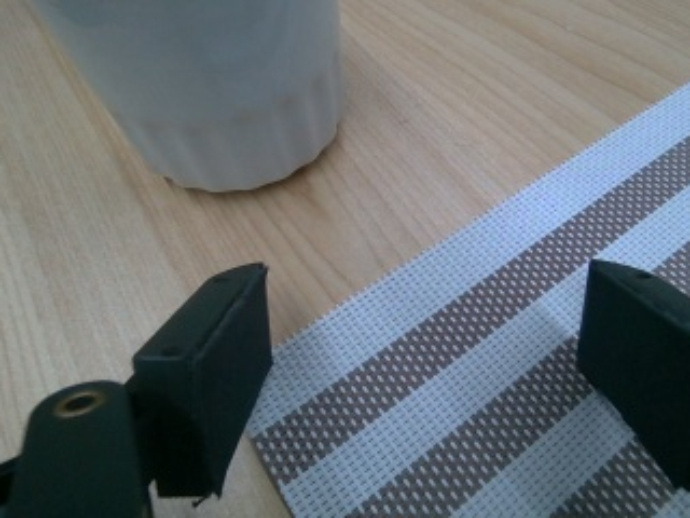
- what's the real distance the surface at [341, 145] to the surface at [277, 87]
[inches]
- 1.5 inches
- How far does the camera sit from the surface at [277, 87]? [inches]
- 4.1 inches
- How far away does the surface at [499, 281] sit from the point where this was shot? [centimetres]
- 11.2 centimetres
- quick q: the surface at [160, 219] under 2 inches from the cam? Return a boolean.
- false
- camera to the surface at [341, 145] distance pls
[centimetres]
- 13.8 centimetres
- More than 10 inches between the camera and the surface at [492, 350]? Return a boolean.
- false
